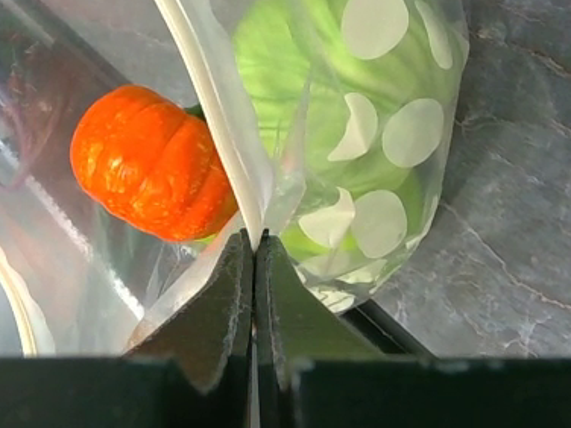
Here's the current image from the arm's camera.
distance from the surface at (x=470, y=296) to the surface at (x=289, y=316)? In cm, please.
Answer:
Estimated: 25.9 centimetres.
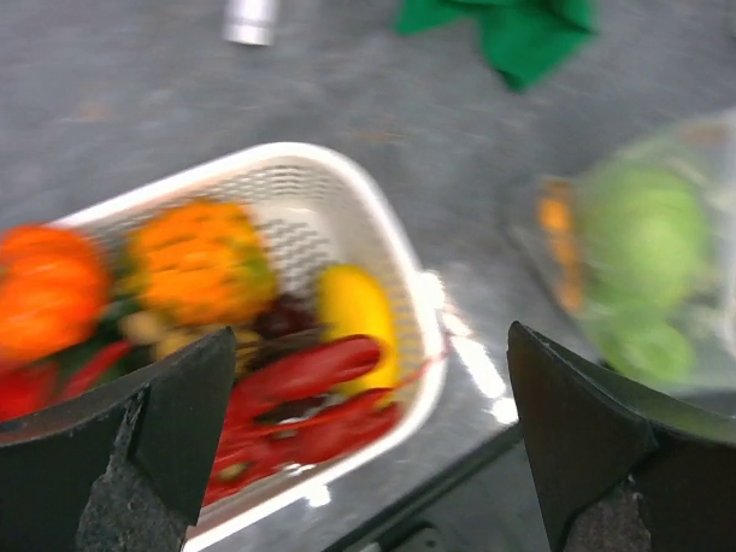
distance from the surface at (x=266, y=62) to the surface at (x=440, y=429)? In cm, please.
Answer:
Estimated: 37.6 centimetres.
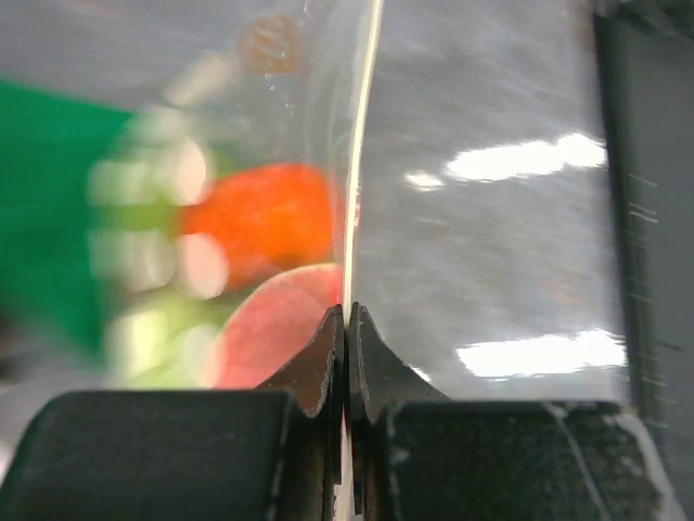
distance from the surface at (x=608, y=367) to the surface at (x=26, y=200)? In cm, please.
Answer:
Estimated: 45.1 centimetres.
